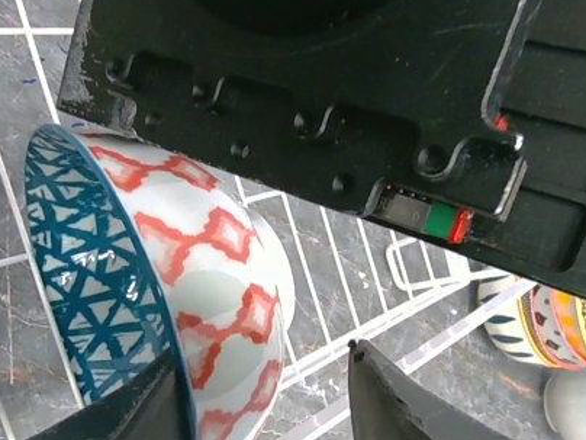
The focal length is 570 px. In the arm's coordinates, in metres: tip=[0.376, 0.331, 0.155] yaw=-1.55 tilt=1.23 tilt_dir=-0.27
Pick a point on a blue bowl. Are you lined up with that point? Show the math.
Blue bowl: at (109, 311)
Where the gripper would land if it went straight down: (271, 349)
Offset right in the image ~ -0.023 m
Offset up in the image ~ 0.014 m
Image right, in the arm's axes = (cos(yaw), sin(yaw)) = (cos(-1.55), sin(-1.55)) = (0.021, -1.000)
Image up, in the arm's axes = (-sin(yaw), cos(yaw)) = (1.000, 0.021)
Move = offset right * image right + offset up * image up = -0.023 * (0.021, -1.000) + 0.014 * (1.000, 0.021) = (0.014, 0.023) m
Goal = tip + move = (0.376, 0.331) + (0.014, 0.023) = (0.390, 0.354) m
Length of the move = sqrt(0.014**2 + 0.023**2) = 0.027 m
Lined up (within 0.02 m)? 0.027 >= 0.02, so no
